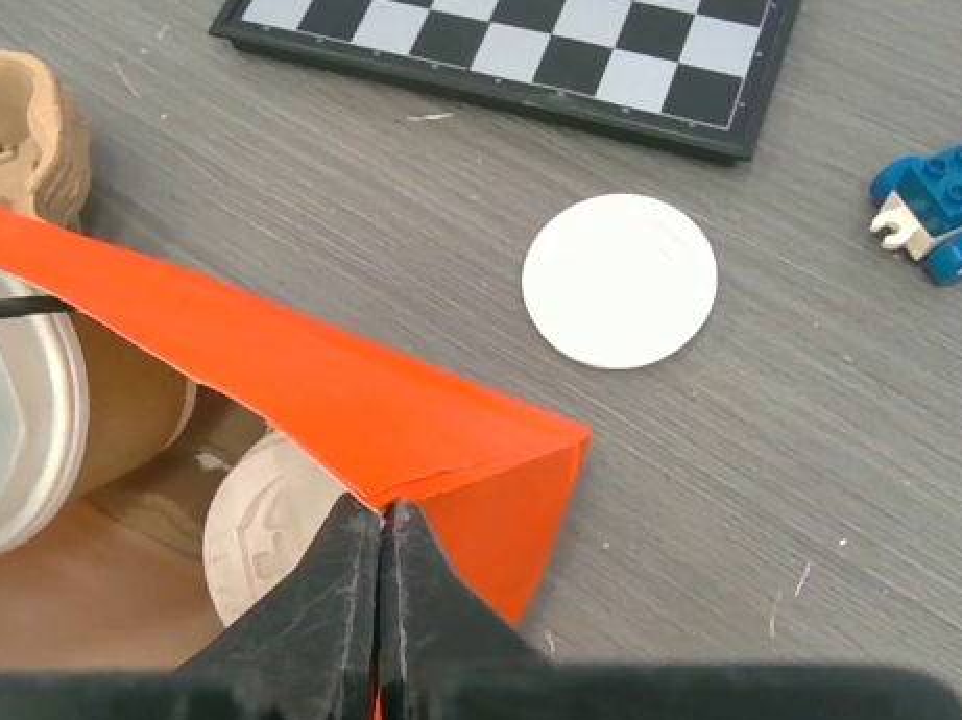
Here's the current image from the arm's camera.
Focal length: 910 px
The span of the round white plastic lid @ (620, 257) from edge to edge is 3.6 inches.
